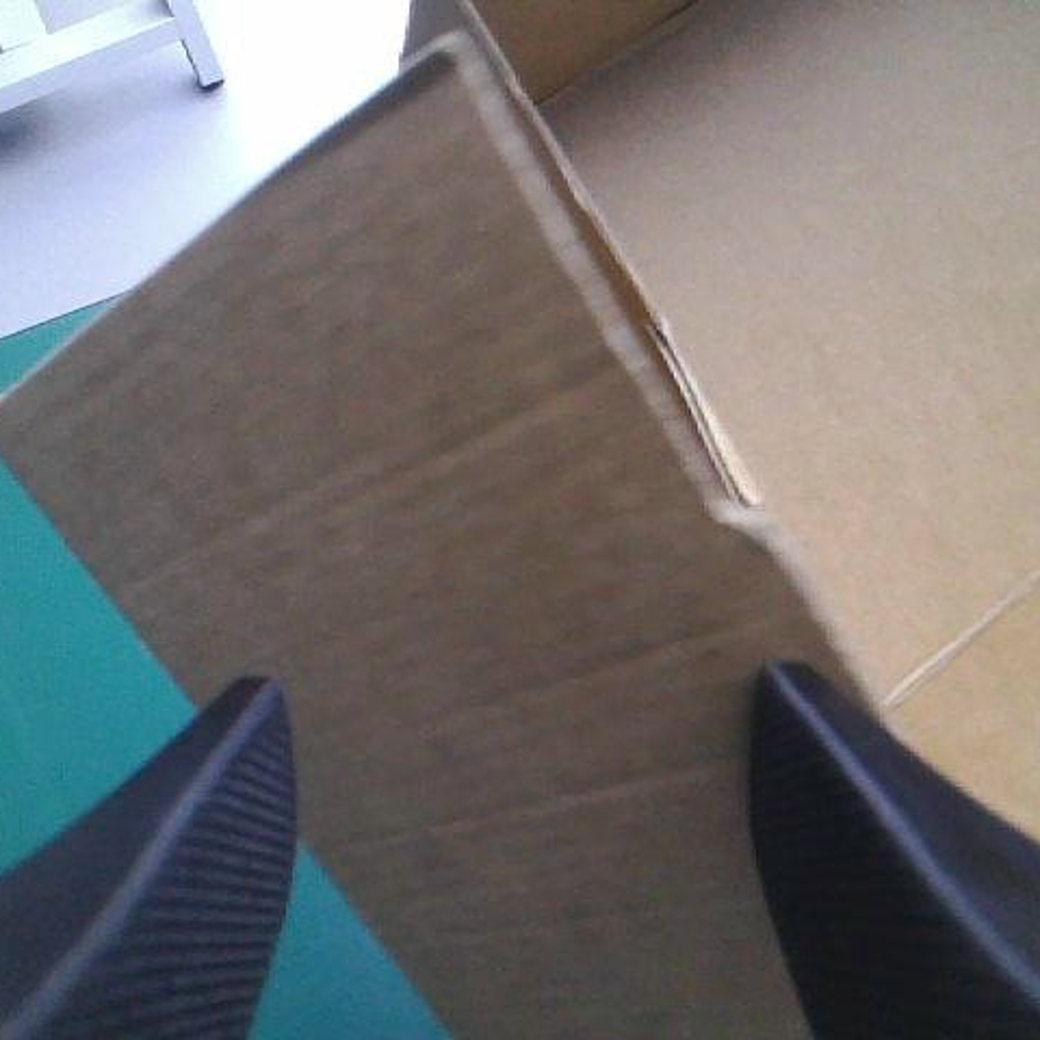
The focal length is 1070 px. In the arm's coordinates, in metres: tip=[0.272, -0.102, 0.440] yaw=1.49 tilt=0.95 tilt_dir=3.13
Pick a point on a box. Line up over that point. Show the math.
Box: at (479, 499)
Where the gripper would land: (545, 801)
Gap right in the picture ≈ -0.004 m
Gap up in the picture ≈ 0.025 m
Picture right, in the arm's axes = (cos(yaw), sin(yaw)) = (cos(1.49), sin(1.49)) = (0.081, 0.997)
Picture up, in the arm's axes = (-sin(yaw), cos(yaw)) = (-0.997, 0.081)
Move = gap right × picture right + gap up × picture up = -0.004 × (0.081, 0.997) + 0.025 × (-0.997, 0.081) = (-0.025, -0.002) m
New position = tip + move = (0.272, -0.102) + (-0.025, -0.002) = (0.247, -0.104) m
Length of the move = √((-0.025)² + (-0.002)²) = 0.025 m
Lined up before the move (within 0.02 m)? 0.025 ≥ 0.02, so no
